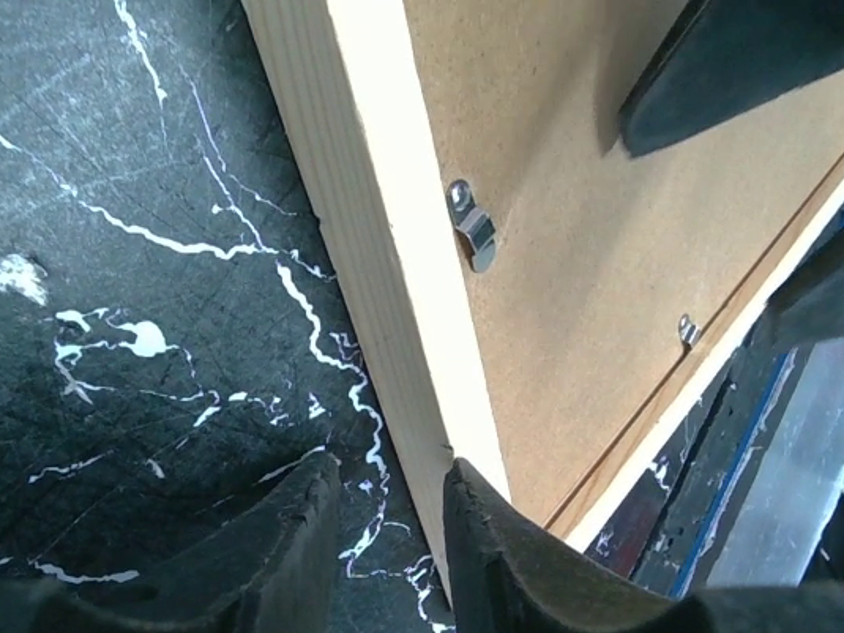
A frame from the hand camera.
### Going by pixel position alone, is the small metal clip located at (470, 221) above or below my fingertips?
above

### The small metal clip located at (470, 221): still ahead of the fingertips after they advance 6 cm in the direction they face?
no

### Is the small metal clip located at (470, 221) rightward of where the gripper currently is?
yes

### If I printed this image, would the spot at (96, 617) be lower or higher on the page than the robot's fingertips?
lower

